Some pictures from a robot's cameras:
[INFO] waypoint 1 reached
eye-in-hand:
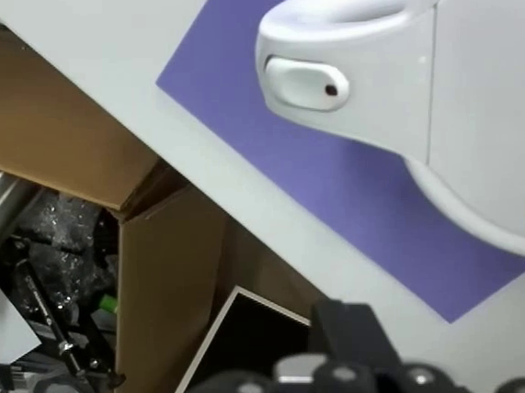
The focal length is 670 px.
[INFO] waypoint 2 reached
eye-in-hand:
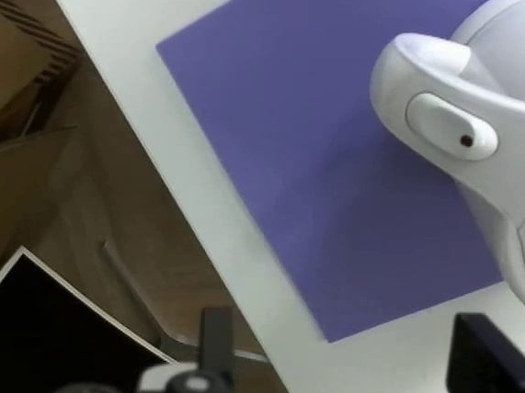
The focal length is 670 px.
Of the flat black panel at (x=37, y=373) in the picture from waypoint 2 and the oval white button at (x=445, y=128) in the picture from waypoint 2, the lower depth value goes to the oval white button.
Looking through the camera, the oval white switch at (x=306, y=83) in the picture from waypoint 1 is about 23.1 cm away.
